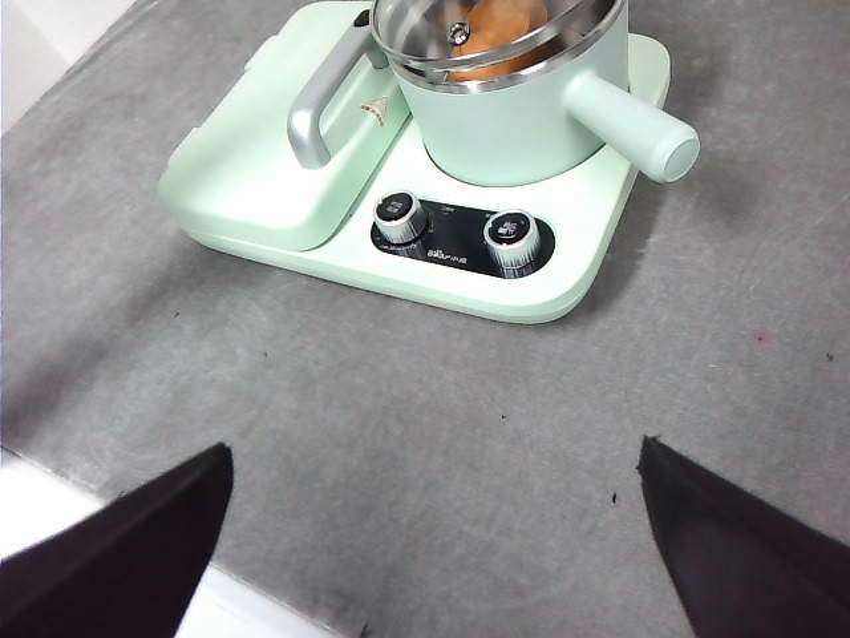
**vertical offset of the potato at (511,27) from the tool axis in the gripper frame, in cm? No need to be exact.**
Move 11 centimetres up.

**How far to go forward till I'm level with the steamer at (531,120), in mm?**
285 millimetres from the fingertips.

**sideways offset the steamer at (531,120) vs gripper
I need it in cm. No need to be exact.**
It comes to 6 centimetres to the right.

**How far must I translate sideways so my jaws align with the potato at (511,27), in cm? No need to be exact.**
Maybe 5 centimetres to the right.

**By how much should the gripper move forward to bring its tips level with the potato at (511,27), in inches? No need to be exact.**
13 inches.

